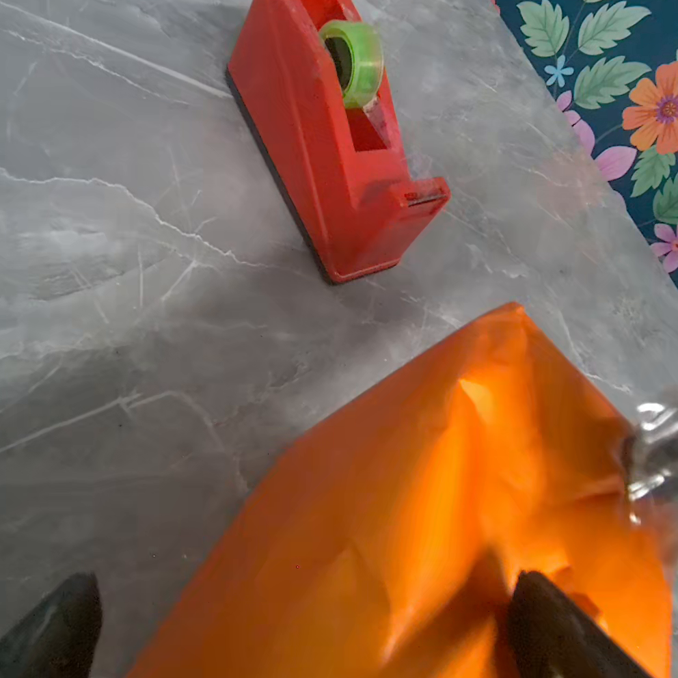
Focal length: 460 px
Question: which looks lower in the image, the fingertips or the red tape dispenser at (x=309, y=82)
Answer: the fingertips

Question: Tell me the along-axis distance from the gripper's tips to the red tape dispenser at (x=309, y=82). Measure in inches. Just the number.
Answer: 8.2

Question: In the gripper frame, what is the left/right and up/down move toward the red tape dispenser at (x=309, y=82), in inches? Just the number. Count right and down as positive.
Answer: -0.1, -3.5

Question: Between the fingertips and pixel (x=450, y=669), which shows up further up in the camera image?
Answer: the fingertips

